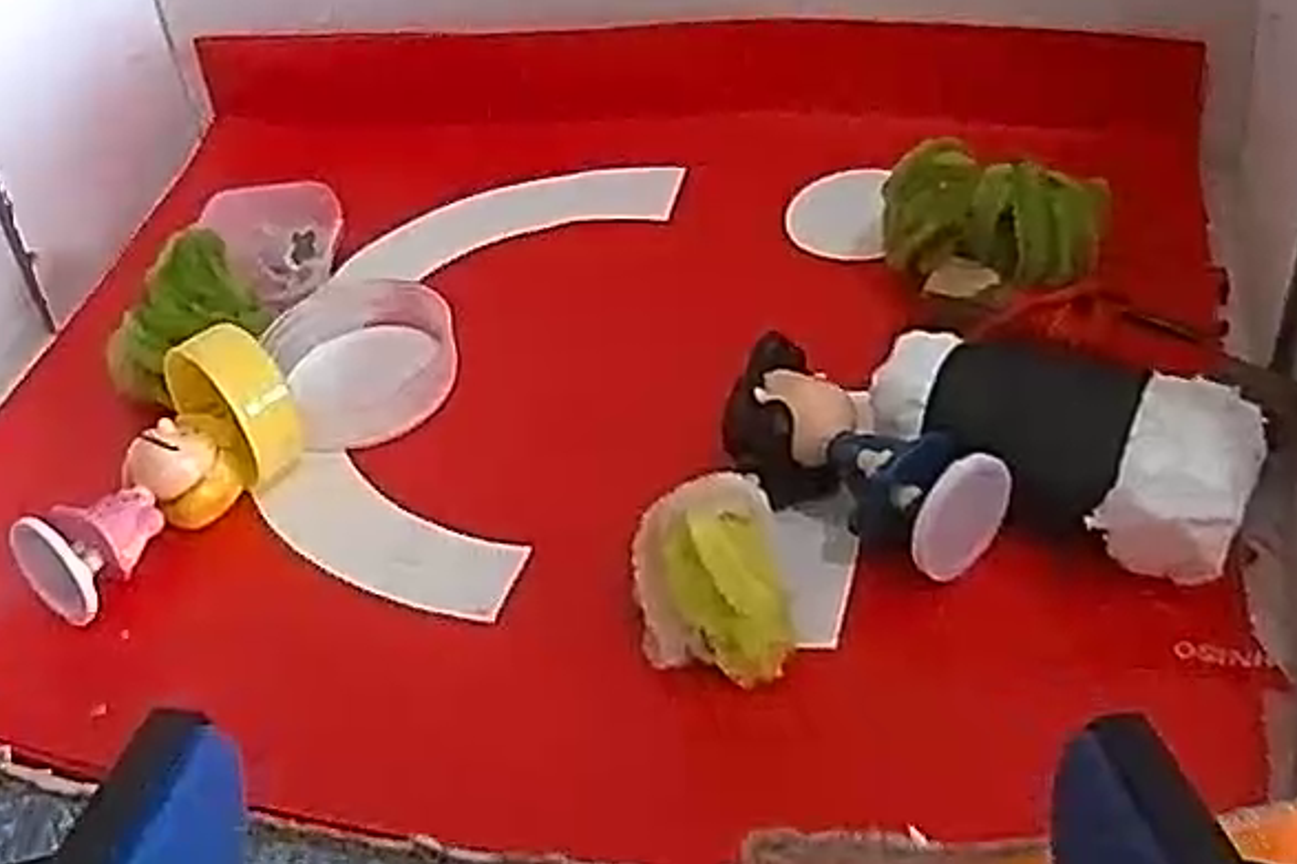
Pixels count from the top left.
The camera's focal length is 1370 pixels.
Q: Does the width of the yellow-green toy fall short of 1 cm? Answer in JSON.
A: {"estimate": false}
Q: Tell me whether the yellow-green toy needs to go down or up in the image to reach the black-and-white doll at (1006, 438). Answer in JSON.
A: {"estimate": "up"}
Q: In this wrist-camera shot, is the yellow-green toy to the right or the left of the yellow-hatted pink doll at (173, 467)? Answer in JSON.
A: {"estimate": "right"}
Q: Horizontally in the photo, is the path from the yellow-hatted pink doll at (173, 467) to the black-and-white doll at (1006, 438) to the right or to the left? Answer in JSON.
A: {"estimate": "right"}
